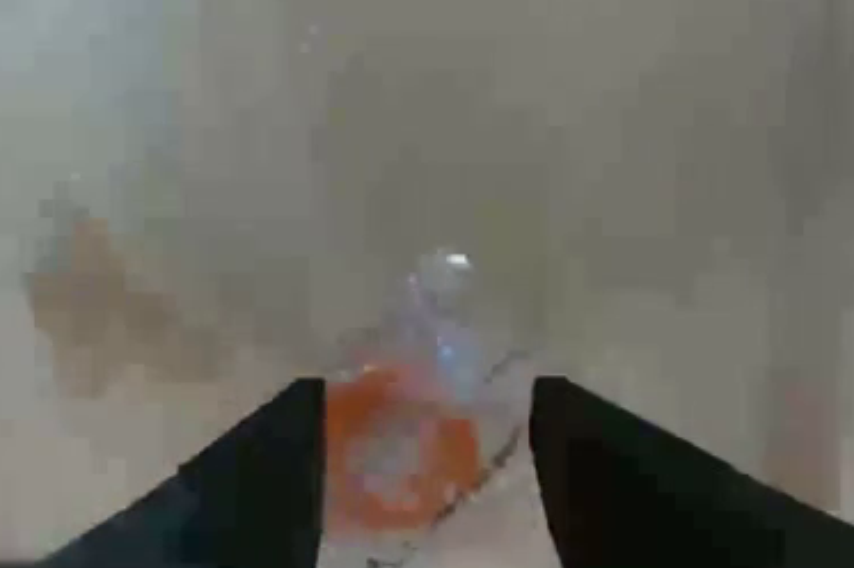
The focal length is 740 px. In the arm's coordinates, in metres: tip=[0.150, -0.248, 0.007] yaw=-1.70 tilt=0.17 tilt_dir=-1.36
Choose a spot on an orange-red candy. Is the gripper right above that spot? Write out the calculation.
Orange-red candy: pixel (383, 450)
Where the gripper would land: (420, 382)
Offset right in the picture ≈ -0.005 m
Offset up in the picture ≈ -0.013 m
Picture right, in the arm's axes = (cos(yaw), sin(yaw)) = (cos(-1.70), sin(-1.70)) = (-0.129, -0.992)
Picture up, in the arm's axes = (-sin(yaw), cos(yaw)) = (0.992, -0.129)
Move = offset right * picture right + offset up * picture up = -0.005 * (-0.129, -0.992) + (-0.013) * (0.992, -0.129) = (-0.012, 0.007) m
New position = tip + move = (0.150, -0.248) + (-0.012, 0.007) = (0.138, -0.241) m
Length of the move = sqrt((-0.012)^2 + 0.007^2) = 0.014 m
Lined up (within 0.02 m)? 0.014 < 0.02, so yes
